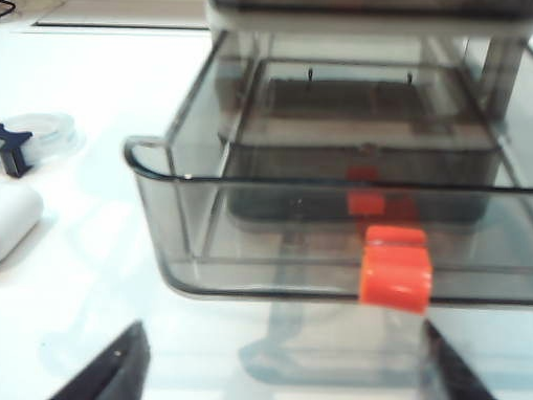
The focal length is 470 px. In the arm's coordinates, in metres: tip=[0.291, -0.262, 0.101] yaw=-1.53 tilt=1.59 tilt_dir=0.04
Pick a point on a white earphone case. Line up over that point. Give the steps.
White earphone case: pixel (3, 223)
Spot straight below the gripper: below the image
Error right in the image ≈ -0.132 m
Error up in the image ≈ 0.103 m
Image right, in the arm's axes = (cos(yaw), sin(yaw)) = (cos(-1.53), sin(-1.53)) = (0.041, -0.999)
Image up, in the arm's axes = (-sin(yaw), cos(yaw)) = (0.999, 0.041)
Move = error right × image right + error up × image up = -0.132 × (0.041, -0.999) + 0.103 × (0.999, 0.041) = (0.097, 0.136) m
Target = tip + move = (0.291, -0.262) + (0.097, 0.136) = (0.388, -0.126) m
Length of the move = √(0.097² + 0.136²) = 0.167 m
Lined up already (within 0.02 m)? 0.167 ≥ 0.02, so no
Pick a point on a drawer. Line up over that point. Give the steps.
Drawer: pixel (395, 276)
Spot straight below the gripper: below the image
Error right in the image ≈ 0.024 m
Error up in the image ≈ 0.016 m
Image right, in the arm's axes = (cos(yaw), sin(yaw)) = (cos(-1.53), sin(-1.53)) = (0.041, -0.999)
Image up, in the arm's axes = (-sin(yaw), cos(yaw)) = (0.999, 0.041)
Move = error right × image right + error up × image up = 0.024 × (0.041, -0.999) + 0.016 × (0.999, 0.041) = (0.017, -0.023) m
Target = tip + move = (0.291, -0.262) + (0.017, -0.023) = (0.308, -0.285) m
Length of the move = √(0.017² + (-0.023)²) = 0.029 m
Lined up already (within 0.02 m)? 0.029 ≥ 0.02, so no
